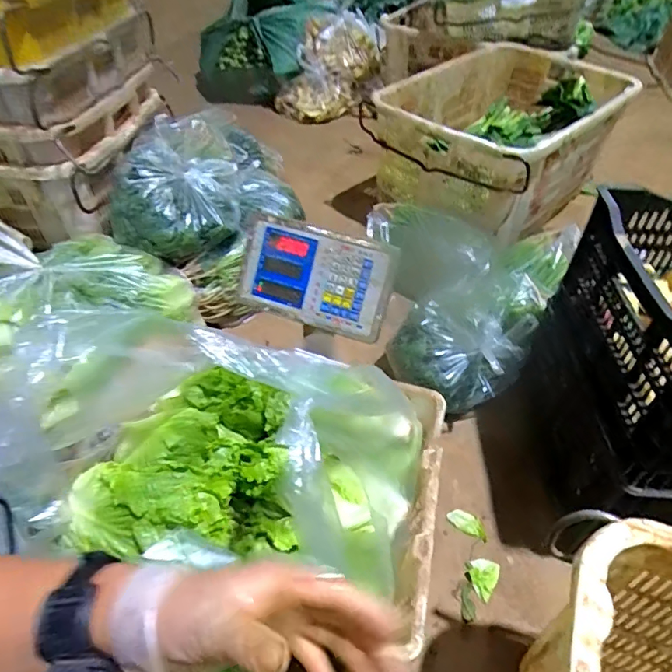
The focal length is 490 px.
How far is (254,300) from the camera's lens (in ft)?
2.560

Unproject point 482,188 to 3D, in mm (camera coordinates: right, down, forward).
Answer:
(352, -354, 1173)

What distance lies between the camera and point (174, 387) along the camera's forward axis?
0.711m

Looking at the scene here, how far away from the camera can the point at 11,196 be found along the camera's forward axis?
0.956 meters

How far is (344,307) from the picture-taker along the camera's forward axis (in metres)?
0.745

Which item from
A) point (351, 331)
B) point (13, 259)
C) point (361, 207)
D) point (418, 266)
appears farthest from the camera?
point (361, 207)

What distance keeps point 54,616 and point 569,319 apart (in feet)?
2.656

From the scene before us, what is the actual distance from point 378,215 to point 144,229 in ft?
1.918

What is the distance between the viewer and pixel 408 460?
26.33 inches

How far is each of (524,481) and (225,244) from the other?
2.493ft

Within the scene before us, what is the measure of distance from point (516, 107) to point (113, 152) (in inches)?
50.87

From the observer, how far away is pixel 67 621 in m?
0.286

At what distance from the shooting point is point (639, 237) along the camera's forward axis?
0.791 meters

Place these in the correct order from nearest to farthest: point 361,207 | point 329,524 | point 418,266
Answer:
1. point 329,524
2. point 418,266
3. point 361,207

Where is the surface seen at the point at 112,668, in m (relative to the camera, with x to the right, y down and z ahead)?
(-0.132, 0.197, 0.289)

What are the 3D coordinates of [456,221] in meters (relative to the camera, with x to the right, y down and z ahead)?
(0.315, -0.301, 1.280)

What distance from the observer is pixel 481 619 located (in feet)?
2.400

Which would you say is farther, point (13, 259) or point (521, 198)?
point (521, 198)

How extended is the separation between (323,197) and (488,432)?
112.2 centimetres

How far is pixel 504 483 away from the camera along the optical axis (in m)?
0.891

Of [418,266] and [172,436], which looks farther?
[418,266]

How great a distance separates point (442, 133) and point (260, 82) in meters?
1.150

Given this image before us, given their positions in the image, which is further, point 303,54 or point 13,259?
point 303,54
